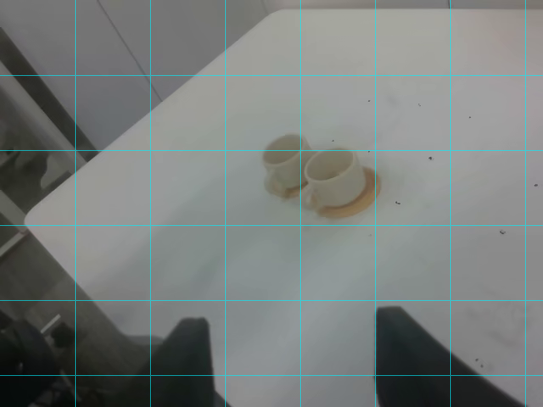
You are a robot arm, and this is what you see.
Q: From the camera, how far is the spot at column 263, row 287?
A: approximately 49.3 centimetres
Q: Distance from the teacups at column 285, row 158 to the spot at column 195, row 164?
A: approximately 20.8 centimetres
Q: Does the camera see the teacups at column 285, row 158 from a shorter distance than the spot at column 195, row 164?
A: yes
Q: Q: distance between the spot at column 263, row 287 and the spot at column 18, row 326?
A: approximately 27.5 centimetres
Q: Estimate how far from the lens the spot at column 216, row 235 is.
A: approximately 58.7 centimetres
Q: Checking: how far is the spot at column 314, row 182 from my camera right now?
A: approximately 49.6 centimetres
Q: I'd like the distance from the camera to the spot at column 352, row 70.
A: approximately 75.1 centimetres
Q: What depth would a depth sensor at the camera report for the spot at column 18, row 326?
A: approximately 55.4 centimetres
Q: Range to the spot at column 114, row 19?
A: approximately 163.2 centimetres
